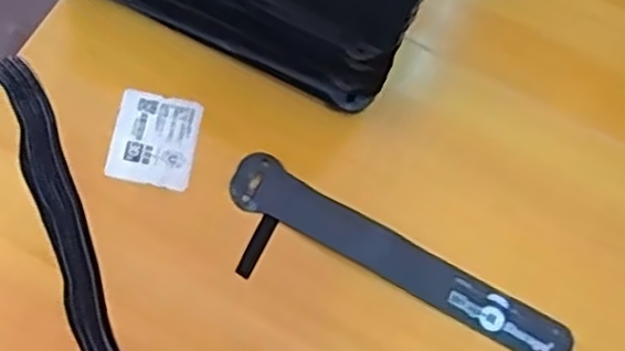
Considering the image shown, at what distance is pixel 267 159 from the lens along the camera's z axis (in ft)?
1.510

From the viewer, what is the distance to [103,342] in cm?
28.0

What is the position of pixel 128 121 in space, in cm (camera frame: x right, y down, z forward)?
(-10.9, -3.2, 45.4)

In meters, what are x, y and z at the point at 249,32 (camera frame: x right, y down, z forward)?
(-0.039, -0.085, 0.470)

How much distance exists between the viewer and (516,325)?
455 millimetres

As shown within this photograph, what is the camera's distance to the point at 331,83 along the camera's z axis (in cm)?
46.5

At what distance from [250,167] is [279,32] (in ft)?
0.264

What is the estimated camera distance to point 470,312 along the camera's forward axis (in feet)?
1.485

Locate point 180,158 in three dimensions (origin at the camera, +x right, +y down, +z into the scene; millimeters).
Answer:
(-78, -10, 454)

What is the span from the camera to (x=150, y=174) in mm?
449

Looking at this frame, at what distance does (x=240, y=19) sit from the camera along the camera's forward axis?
1.528ft

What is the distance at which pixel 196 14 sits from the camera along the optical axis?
47.1cm

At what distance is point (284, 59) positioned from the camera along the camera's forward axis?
18.68 inches
